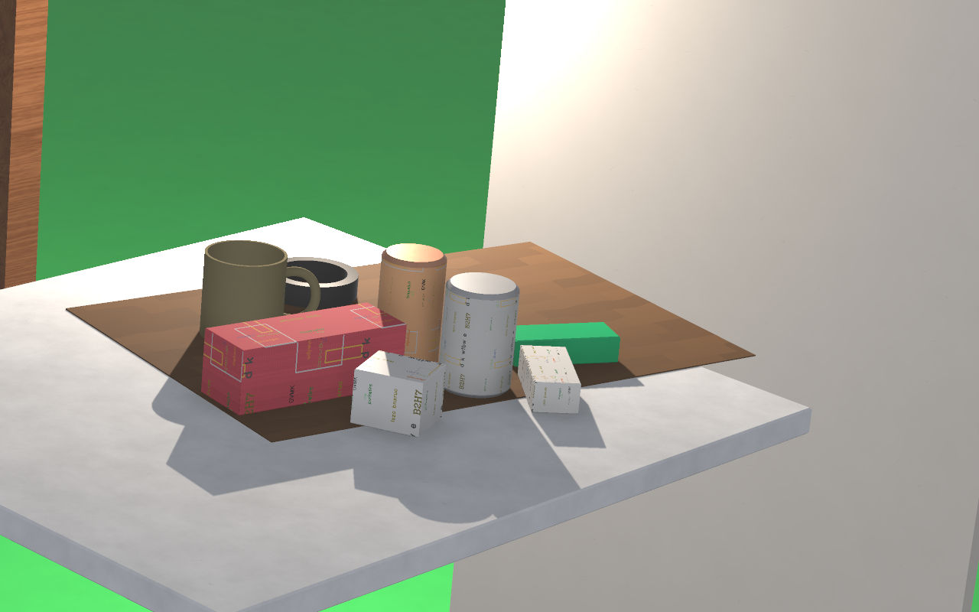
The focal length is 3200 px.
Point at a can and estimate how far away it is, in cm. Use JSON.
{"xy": [414, 294], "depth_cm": 320.5}
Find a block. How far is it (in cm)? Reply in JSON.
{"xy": [573, 338], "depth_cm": 330.3}
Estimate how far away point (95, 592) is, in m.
4.30
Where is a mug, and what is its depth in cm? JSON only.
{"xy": [247, 283], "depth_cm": 324.9}
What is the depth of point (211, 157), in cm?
623.2
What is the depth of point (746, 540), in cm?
379.1
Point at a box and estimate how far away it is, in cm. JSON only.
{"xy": [398, 393], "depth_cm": 307.5}
